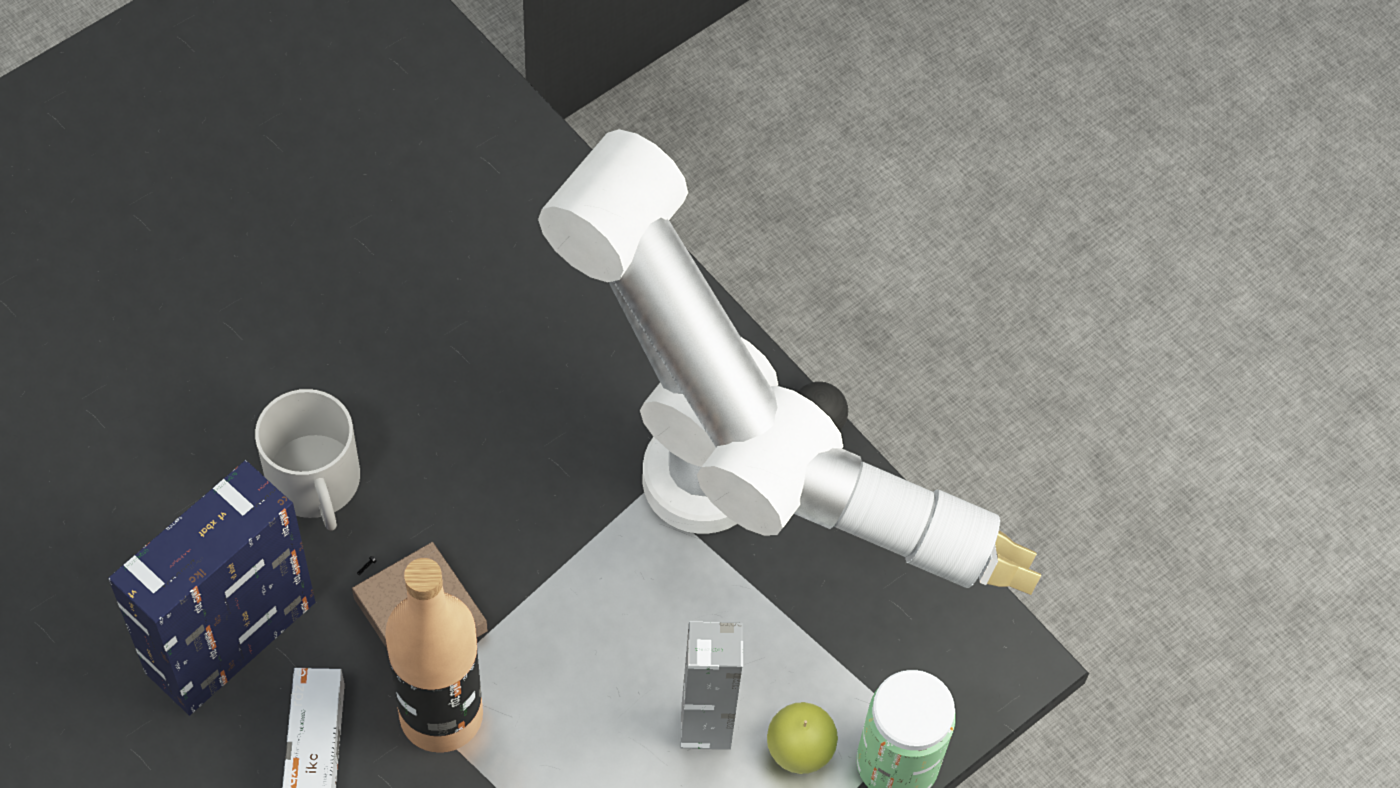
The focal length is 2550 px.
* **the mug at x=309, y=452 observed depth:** 2.44m
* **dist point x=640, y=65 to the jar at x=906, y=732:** 1.53m
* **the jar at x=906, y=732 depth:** 2.19m
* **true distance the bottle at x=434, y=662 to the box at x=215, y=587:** 0.20m
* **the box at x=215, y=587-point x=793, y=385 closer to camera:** the box at x=215, y=587
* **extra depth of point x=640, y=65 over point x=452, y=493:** 1.07m
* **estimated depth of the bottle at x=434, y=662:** 2.14m
